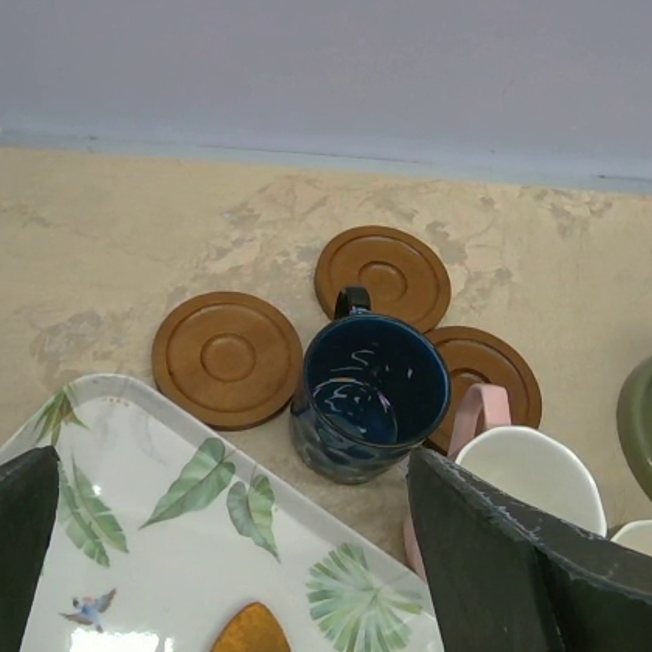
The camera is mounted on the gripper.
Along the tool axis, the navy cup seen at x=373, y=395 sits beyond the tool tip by 17.9 centimeters.
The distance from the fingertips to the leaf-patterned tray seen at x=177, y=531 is 25.3 centimeters.
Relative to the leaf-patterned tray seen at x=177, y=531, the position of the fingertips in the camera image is higher.
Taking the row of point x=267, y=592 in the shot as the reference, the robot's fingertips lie above it.
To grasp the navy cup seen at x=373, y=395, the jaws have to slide right.
